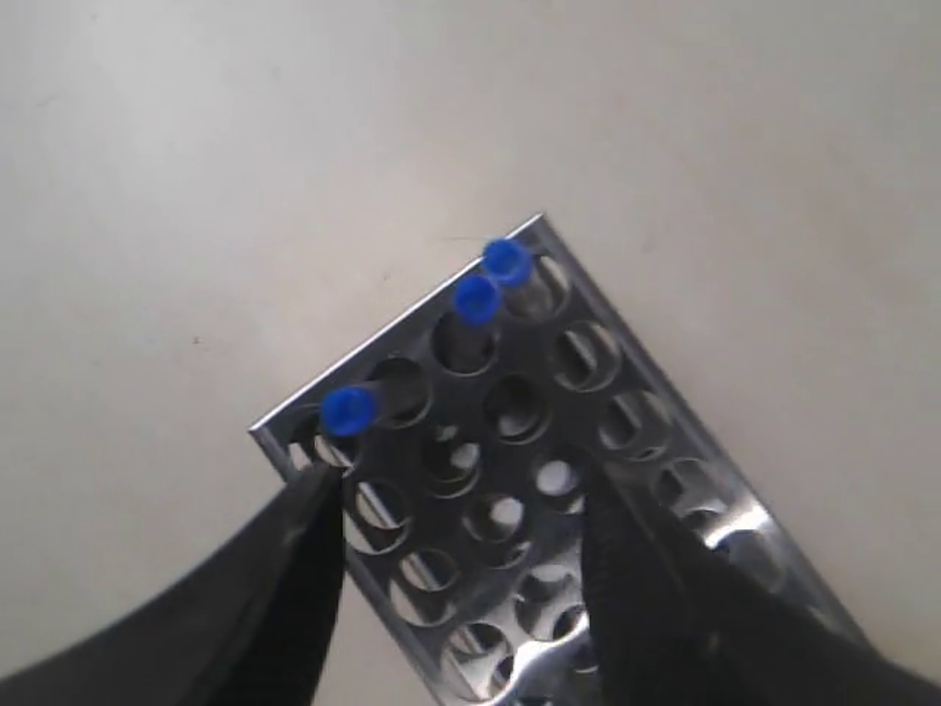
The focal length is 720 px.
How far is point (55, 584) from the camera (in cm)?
29.4
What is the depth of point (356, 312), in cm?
30.6
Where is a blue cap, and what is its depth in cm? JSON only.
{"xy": [347, 408], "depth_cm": 18.5}
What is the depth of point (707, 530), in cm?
21.6
